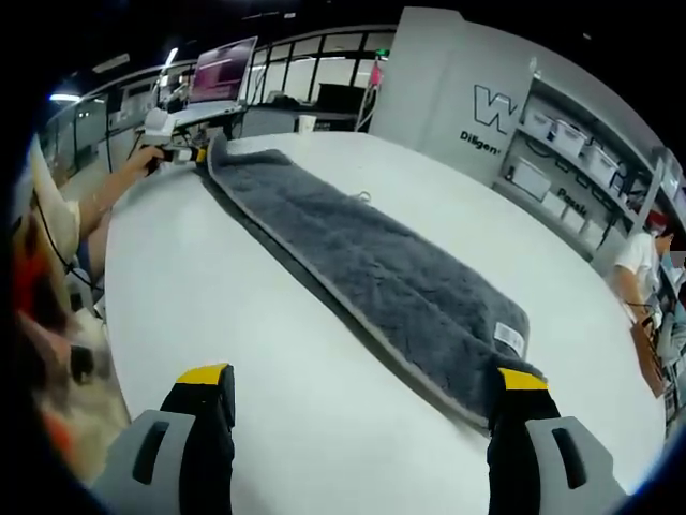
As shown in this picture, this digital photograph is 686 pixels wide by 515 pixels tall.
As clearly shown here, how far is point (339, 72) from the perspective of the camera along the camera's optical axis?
2949 mm

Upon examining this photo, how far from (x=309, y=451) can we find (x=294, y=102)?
3.02m

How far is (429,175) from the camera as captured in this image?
68.1 cm

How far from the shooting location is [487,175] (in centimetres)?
210.3

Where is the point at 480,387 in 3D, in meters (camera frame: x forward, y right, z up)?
(0.157, 0.111, -0.106)

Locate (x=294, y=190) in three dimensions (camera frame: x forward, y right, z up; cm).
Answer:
(37.4, -10.6, 13.5)

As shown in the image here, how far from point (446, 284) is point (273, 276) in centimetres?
20.4

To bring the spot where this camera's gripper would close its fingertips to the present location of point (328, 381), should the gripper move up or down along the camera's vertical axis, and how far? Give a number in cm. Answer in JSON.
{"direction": "down", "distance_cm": 3.4}

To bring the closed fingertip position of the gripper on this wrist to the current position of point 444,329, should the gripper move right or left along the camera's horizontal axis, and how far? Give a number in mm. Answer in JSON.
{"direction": "right", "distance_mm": 75}

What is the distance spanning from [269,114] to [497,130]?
253.4 cm

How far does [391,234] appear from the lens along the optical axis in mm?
327

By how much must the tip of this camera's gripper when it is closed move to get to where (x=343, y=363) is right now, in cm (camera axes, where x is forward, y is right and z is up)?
(4.9, -2.0, -2.4)

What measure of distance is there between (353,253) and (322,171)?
0.32m

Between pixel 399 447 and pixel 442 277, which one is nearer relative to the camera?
pixel 399 447

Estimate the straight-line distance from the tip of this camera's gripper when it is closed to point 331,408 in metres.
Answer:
0.06

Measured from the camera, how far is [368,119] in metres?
2.42

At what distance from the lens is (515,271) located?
349mm

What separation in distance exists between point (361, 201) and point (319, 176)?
0.14m

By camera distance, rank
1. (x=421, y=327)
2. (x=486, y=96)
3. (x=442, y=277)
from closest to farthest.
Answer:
(x=421, y=327)
(x=442, y=277)
(x=486, y=96)

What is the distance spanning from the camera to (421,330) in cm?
19.6

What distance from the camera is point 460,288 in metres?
0.27

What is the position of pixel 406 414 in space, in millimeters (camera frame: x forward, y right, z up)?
(149, 41, -117)

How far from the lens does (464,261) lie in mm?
330

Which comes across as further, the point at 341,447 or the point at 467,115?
the point at 467,115

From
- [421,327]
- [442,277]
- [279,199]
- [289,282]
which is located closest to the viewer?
[421,327]

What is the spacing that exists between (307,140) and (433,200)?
53.8 cm

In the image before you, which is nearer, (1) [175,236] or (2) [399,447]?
(2) [399,447]
